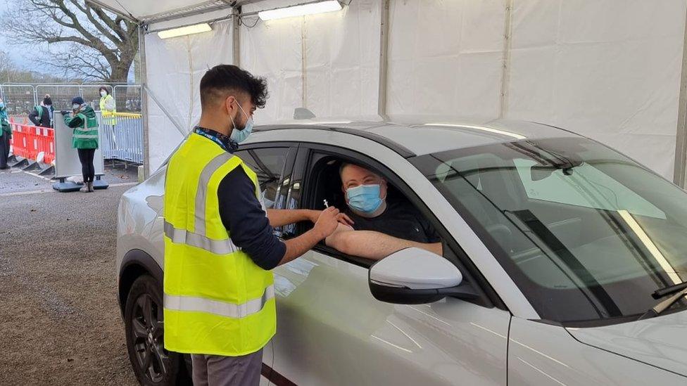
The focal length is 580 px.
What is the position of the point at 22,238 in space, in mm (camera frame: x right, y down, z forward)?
(-4214, 600, 7609)

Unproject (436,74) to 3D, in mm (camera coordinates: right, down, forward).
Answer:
(1006, -1285, 6305)

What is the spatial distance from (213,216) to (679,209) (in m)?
1.84

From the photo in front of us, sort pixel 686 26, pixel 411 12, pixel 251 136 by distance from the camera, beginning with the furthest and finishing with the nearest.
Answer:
pixel 411 12 → pixel 686 26 → pixel 251 136

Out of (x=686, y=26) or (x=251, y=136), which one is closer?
(x=251, y=136)

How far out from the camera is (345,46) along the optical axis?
7.32m

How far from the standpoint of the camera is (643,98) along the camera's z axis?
4.74 m

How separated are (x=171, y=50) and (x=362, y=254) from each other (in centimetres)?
927

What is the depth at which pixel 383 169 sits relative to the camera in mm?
2170

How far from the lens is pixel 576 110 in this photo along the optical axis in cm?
517

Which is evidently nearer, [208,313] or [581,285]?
[581,285]

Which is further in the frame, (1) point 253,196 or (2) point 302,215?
(2) point 302,215

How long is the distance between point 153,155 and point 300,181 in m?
9.54

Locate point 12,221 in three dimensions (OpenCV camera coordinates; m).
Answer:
(-4.99, 0.42, 8.73)

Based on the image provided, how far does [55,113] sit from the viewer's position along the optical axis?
11.4 meters

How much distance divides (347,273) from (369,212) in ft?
1.26

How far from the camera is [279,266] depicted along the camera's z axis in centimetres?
249

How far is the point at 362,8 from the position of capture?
23.1 feet

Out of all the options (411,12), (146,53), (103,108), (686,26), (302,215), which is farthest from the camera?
(103,108)

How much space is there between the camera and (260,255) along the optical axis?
205cm

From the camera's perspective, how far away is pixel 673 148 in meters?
4.59

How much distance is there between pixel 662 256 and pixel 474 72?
167 inches

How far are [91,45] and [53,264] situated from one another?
22384 mm
